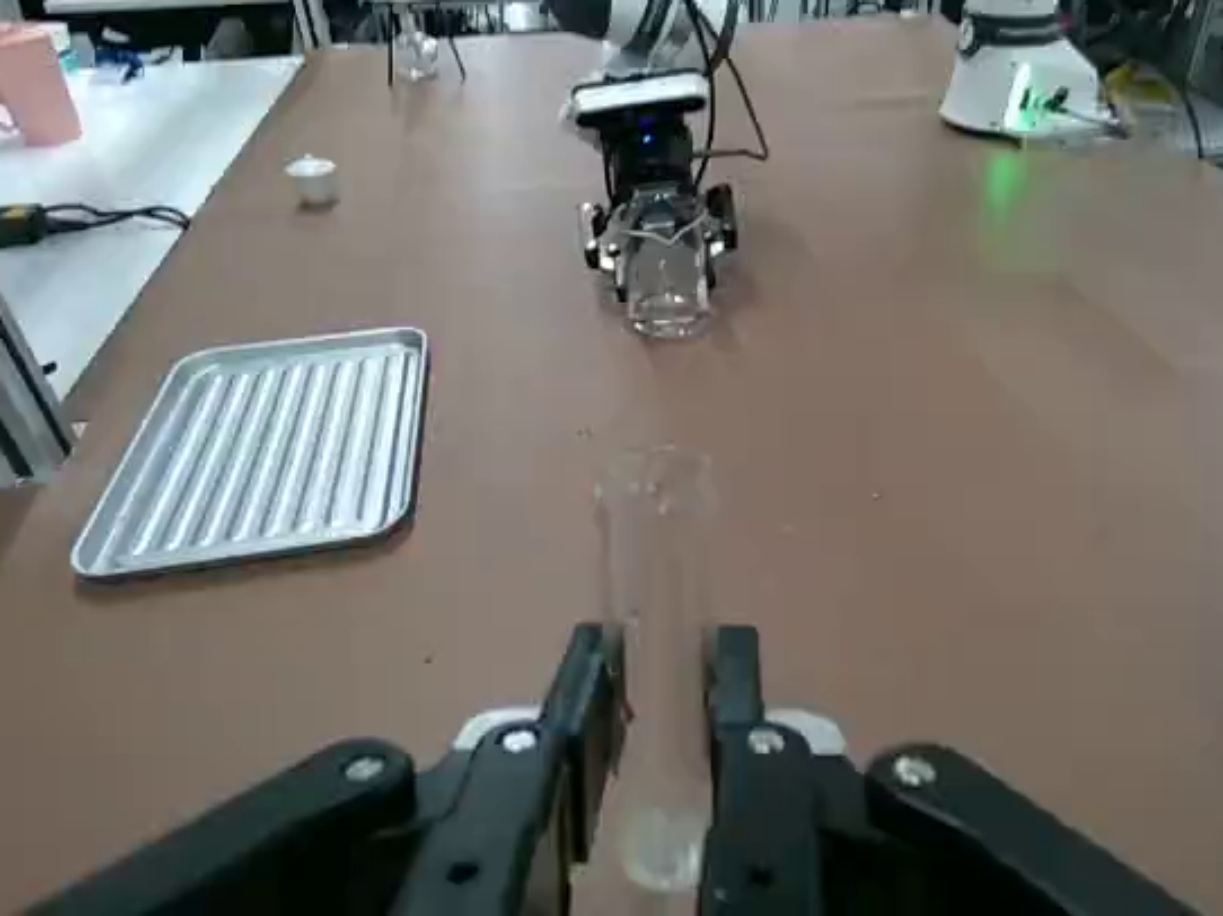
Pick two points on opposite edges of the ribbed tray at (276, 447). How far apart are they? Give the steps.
Actual span: about 20.0 cm
Edges: (115, 469), (420, 431)
Span in pixels = sqrt((420 - 115)^2 + (469 - 431)^2) = 307 px
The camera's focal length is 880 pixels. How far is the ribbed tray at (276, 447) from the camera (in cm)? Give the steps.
Depth = focal length * actual span / span in pixels = 880 * 20.0 / 307 = 57.3 cm
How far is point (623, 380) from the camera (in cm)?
68.7
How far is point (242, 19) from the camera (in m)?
2.134
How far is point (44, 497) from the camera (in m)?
0.579
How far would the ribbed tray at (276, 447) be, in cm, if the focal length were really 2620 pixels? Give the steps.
Depth = focal length * actual span / span in pixels = 2620 * 20.0 / 307 = 170.7 cm
